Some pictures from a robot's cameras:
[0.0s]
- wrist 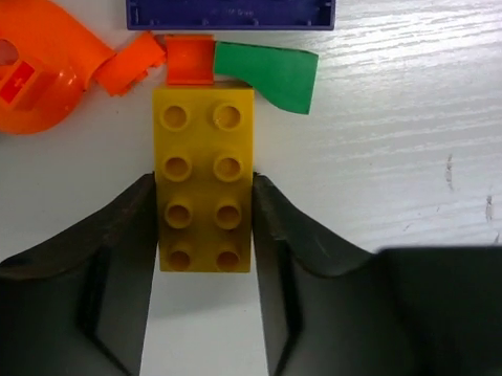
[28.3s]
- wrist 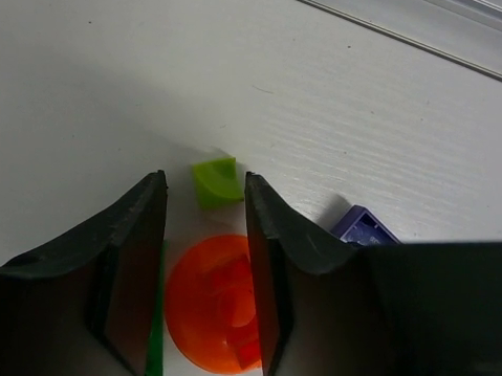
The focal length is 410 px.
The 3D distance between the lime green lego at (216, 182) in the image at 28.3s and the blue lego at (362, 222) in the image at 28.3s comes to 6cm.
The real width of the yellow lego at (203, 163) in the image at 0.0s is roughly 3cm.
